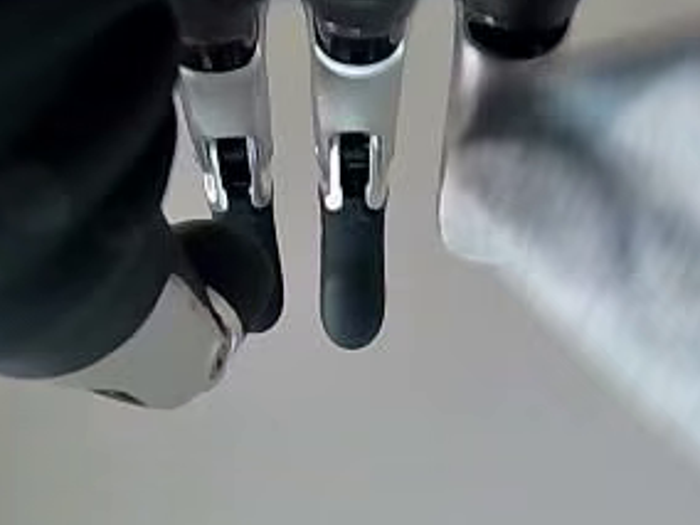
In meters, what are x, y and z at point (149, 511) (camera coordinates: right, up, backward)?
(-0.150, -0.186, -0.575)

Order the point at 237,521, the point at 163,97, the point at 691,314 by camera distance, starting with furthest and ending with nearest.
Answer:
the point at 237,521, the point at 691,314, the point at 163,97

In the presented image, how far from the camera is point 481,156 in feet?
0.37

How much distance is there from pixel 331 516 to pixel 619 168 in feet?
1.73

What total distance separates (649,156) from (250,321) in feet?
0.25

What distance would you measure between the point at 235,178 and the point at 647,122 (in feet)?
0.28

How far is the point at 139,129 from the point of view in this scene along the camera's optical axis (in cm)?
6.3

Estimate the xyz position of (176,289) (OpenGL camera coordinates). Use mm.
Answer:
(-20, -3, -89)

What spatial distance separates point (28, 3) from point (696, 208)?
0.08 metres

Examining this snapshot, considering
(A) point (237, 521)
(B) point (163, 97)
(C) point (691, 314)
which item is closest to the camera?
(B) point (163, 97)

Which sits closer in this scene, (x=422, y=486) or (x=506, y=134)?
(x=506, y=134)

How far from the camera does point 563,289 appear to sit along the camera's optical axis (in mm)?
108

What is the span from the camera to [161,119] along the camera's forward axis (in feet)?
0.21

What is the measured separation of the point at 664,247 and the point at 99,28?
7.4 centimetres

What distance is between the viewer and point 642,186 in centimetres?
10.0

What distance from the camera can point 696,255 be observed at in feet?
0.32

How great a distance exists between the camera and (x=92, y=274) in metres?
0.07

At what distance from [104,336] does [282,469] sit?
1.750 feet

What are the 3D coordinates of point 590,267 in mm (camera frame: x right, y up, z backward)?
(32, -1, -105)

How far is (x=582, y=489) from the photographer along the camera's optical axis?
562 millimetres

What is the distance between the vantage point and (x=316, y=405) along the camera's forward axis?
59.6cm

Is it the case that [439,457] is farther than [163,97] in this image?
Yes

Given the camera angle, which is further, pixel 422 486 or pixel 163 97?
pixel 422 486
